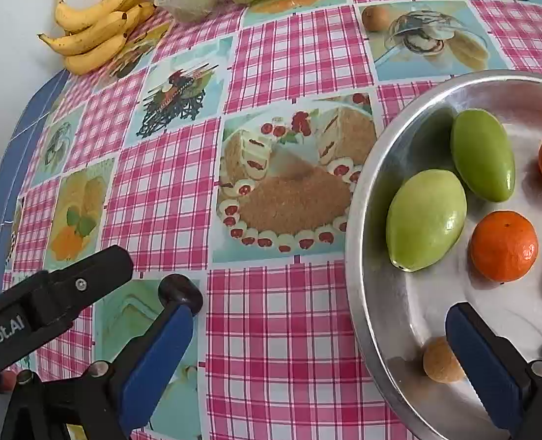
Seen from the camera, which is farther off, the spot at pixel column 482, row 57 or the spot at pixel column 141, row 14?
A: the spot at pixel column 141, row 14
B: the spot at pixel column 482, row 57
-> A
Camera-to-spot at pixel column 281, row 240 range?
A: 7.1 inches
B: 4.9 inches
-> A
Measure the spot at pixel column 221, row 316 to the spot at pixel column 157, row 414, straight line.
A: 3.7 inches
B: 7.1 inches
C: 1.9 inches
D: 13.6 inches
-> A
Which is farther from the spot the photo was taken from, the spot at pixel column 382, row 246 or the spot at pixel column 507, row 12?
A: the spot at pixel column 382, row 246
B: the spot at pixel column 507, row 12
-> B
